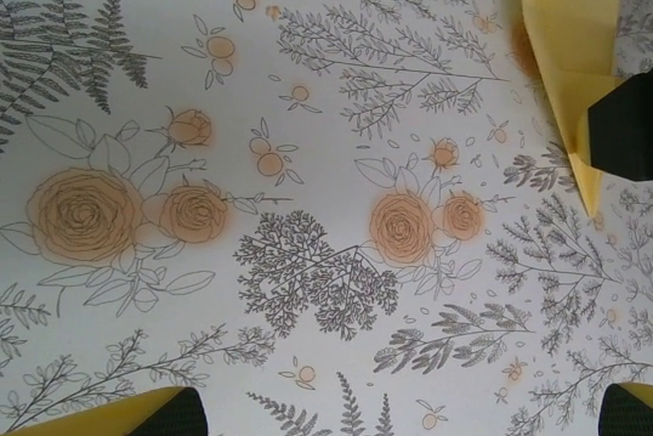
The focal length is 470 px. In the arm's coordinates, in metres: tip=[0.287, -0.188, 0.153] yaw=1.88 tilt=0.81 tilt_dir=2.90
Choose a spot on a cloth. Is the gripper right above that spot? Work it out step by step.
Cloth: at (147, 344)
Where the gripper would land: (251, 367)
Error right in the image ≈ -0.043 m
Error up in the image ≈ 0.011 m
Image right, in the arm's axes = (cos(yaw), sin(yaw)) = (cos(1.88), sin(1.88)) = (-0.304, 0.953)
Image up, in the arm's axes = (-sin(yaw), cos(yaw)) = (-0.953, -0.304)
Move = error right × image right + error up × image up = -0.043 × (-0.304, 0.953) + 0.011 × (-0.953, -0.304) = (0.003, -0.044) m
Goal = tip + move = (0.287, -0.188) + (0.003, -0.044) = (0.290, -0.232) m
Distance to move = √(0.003² + (-0.044)²) = 0.044 m
Lined up (within 0.02 m)? 0.044 ≥ 0.02, so no
